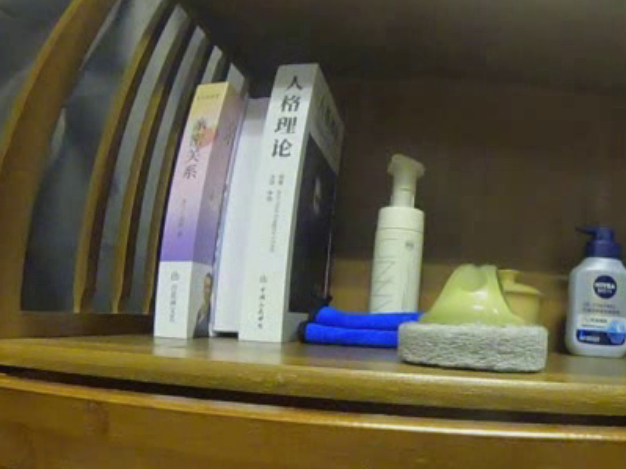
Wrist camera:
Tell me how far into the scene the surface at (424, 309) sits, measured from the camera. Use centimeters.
About 52.6cm from the camera.
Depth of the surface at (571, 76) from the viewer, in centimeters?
Close to 52.7cm.
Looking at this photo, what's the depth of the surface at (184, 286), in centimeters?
Somewhere near 38.5cm.
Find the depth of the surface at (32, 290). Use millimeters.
Roughly 837mm from the viewpoint.
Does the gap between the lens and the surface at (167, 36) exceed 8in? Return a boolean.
true
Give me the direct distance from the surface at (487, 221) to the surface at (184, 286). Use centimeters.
They're about 33.1cm apart.
